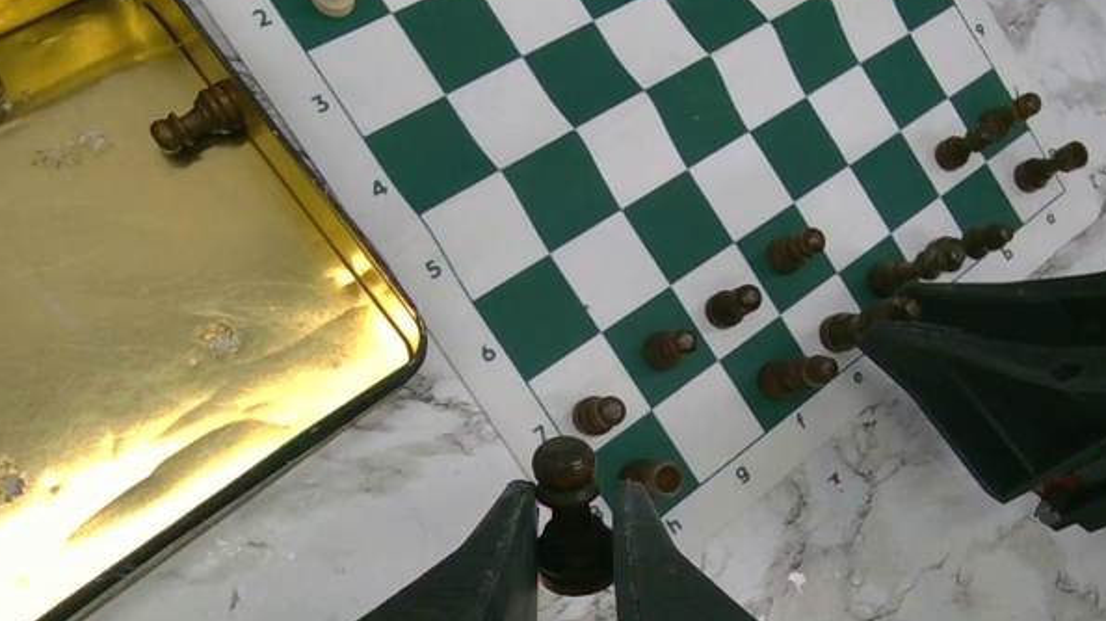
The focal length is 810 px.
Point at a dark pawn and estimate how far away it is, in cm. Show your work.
Pixel: (792, 250)
Edges: (769, 263), (824, 236)
Apparent span = √((824 - 769)² + (263 - 236)²) = 61 px
True span ≈ 2.7 cm
Distance = focal length · true span / apparent span = 810 · 2.7 / 61 = 35.9 cm
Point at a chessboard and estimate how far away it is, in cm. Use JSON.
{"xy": [590, 114], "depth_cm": 33.0}
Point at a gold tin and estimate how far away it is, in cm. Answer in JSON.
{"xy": [119, 318], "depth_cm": 26.5}
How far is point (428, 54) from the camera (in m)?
0.312
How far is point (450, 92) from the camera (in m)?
0.313
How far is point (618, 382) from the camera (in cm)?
32.2
